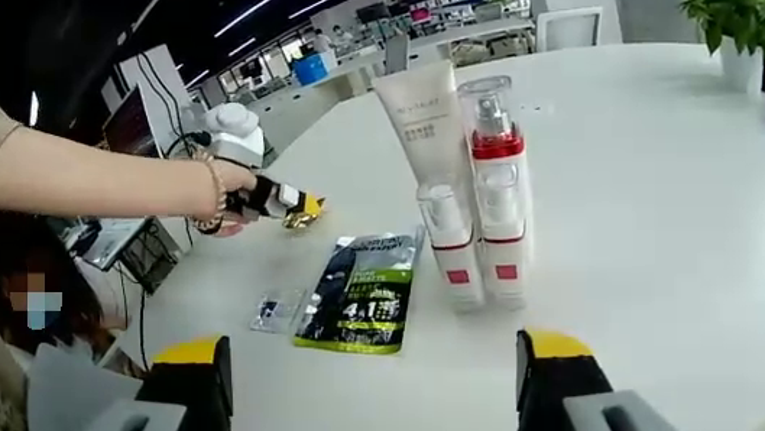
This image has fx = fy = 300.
What's the minimum gripper opening that fits around the small white bottle located at [441, 200]? Answer in centimeters. Digits only.
2.8
Checking: how far is the red-collared pump bottle located at [486, 101] from my camera right now? Answer in centimeters. Digits only.
18.3
I'd like to know the distance between the white tube located at [420, 96] and the small white bottle located at [441, 200]. Answer in centimeters. Digits only.
7.7
